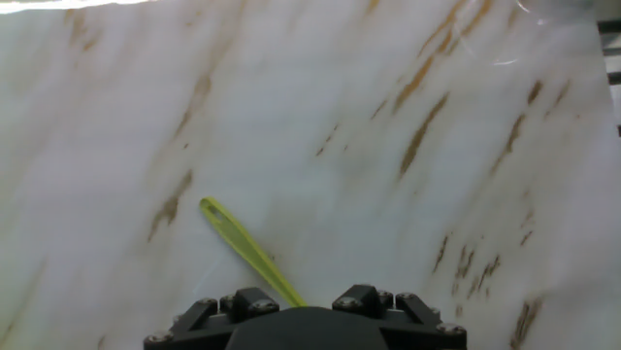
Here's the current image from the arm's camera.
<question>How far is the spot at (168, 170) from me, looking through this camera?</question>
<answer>31.1cm</answer>
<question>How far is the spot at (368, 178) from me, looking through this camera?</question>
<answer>31.8cm</answer>
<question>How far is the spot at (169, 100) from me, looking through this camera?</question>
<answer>31.5cm</answer>
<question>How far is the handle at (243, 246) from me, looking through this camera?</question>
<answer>30.9cm</answer>
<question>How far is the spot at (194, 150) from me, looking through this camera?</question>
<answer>31.3cm</answer>
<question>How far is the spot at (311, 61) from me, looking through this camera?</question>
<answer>32.2cm</answer>
